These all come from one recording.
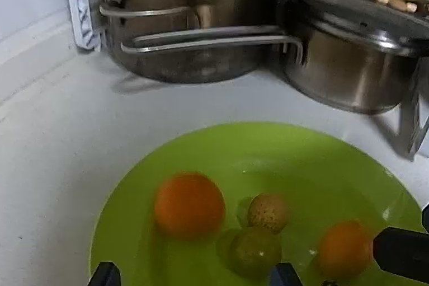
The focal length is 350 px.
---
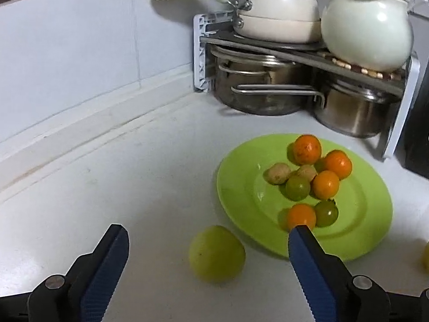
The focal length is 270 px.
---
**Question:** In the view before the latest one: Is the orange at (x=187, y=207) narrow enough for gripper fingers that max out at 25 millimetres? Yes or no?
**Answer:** No

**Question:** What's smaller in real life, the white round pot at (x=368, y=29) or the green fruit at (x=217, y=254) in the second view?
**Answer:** green fruit

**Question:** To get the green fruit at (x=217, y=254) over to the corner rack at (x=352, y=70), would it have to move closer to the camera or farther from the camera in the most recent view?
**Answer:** farther

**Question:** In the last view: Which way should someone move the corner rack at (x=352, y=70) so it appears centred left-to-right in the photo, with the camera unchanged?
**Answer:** left

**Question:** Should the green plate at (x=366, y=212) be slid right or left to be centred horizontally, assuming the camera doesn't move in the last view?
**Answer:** left

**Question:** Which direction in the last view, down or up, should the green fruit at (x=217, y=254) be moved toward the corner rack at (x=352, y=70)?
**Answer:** up

